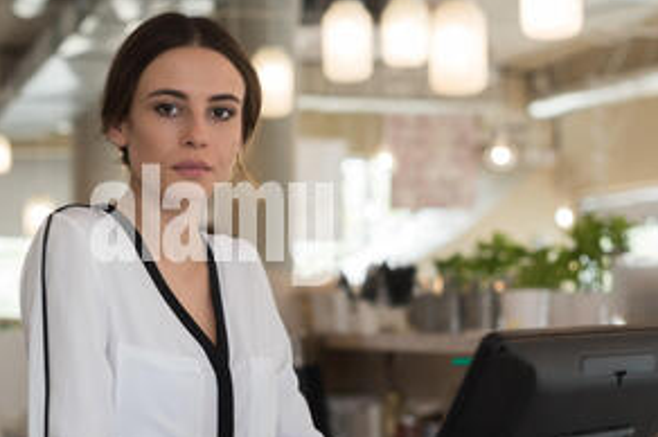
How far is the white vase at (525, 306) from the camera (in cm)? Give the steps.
Opposite edges: (500, 309), (550, 309)
True span: about 13.5 cm
Span in pixels = 550 - 500 = 50 px
Focal length: about 1300 px
Depth = focal length * true span / span in pixels = 1300 * 13.5 / 50 = 351.0 cm
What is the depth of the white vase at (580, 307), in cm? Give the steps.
Opposite edges: (549, 309), (610, 309)
True span: about 15.8 cm
Span in pixels = 610 - 549 = 61 px
Depth = focal length * true span / span in pixels = 1300 * 15.8 / 61 = 336.7 cm
